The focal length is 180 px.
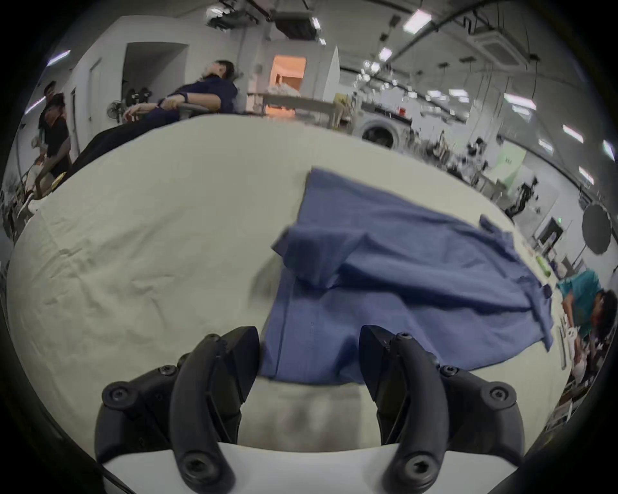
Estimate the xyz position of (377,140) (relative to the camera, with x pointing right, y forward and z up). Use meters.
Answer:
(0.743, 1.695, 1.182)

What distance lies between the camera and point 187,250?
13.9cm

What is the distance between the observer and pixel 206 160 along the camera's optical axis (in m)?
0.28

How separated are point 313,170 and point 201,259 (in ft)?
0.68

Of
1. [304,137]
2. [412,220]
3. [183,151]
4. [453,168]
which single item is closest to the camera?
[412,220]

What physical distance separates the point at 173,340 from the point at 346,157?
1.583ft

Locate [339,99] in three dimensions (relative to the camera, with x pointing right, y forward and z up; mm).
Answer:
(1147, 5477, 5741)

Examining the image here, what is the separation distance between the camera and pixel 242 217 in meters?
0.18

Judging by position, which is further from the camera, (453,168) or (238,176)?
(453,168)

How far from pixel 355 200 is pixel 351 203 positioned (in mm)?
11

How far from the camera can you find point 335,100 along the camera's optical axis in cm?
553.7

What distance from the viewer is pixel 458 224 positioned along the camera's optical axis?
0.26m

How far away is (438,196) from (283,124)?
2.076ft

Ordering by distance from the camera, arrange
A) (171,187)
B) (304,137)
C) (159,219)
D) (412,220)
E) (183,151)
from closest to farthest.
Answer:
1. (159,219)
2. (171,187)
3. (412,220)
4. (183,151)
5. (304,137)

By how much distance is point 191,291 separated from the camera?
0.12m

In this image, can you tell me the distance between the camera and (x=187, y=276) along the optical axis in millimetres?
123

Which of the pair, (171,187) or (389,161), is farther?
(389,161)

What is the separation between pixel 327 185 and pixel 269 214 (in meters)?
0.10

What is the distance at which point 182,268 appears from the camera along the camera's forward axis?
0.13 metres

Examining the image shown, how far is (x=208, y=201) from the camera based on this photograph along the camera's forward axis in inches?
7.55

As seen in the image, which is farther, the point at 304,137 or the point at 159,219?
the point at 304,137

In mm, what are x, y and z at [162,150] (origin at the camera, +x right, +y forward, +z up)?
(-346, 298, 229)

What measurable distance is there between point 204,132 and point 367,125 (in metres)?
1.72
